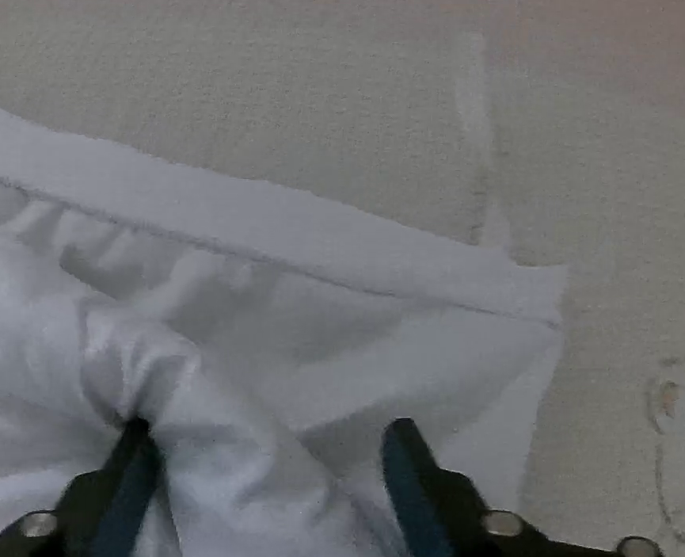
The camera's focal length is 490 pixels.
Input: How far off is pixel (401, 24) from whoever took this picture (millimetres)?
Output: ~232 millimetres
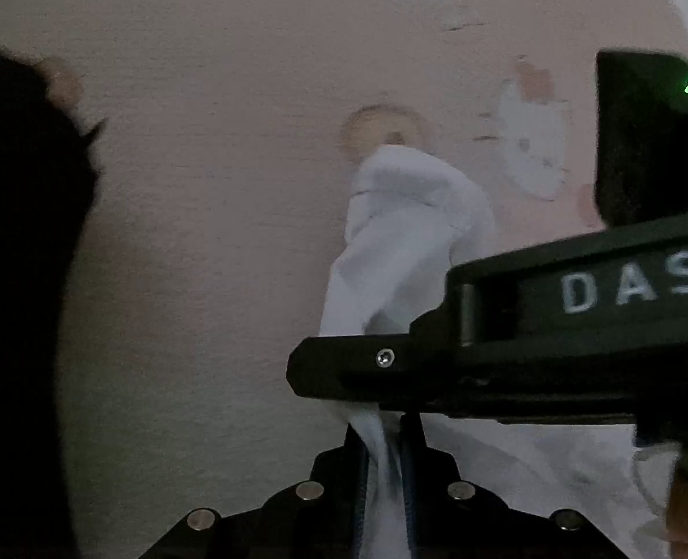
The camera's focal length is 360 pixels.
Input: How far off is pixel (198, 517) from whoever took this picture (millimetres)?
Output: ~65 millimetres
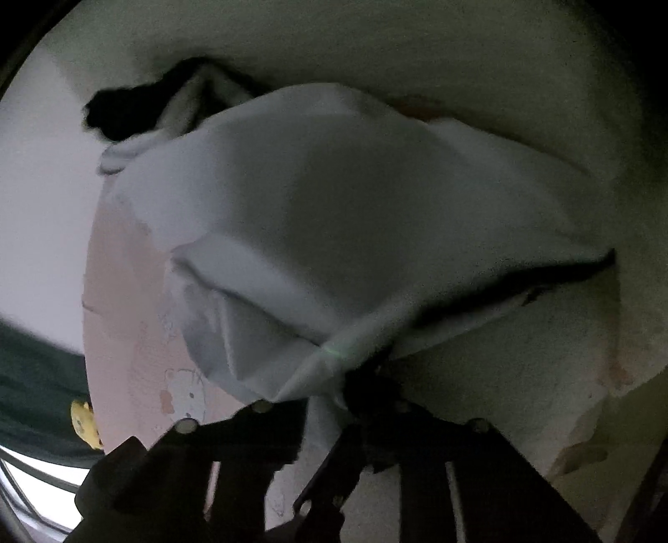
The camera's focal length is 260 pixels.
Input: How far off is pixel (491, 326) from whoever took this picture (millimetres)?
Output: ~116 millimetres
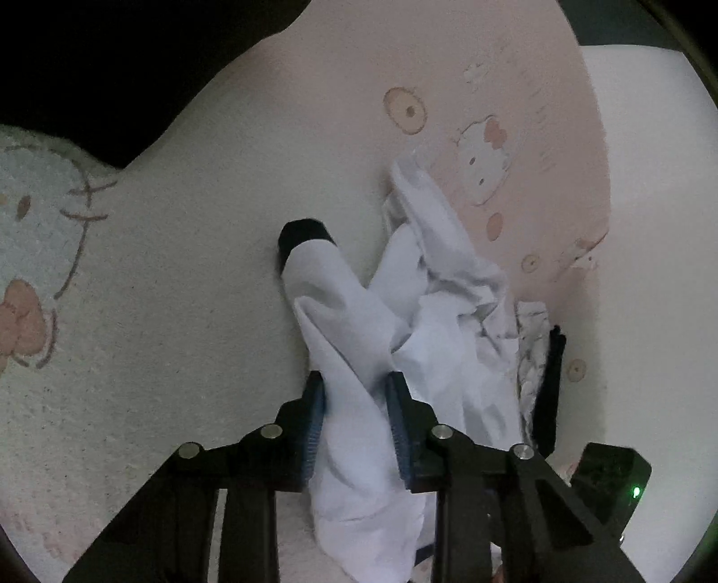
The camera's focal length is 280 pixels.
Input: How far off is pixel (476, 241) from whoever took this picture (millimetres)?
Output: ~455 millimetres
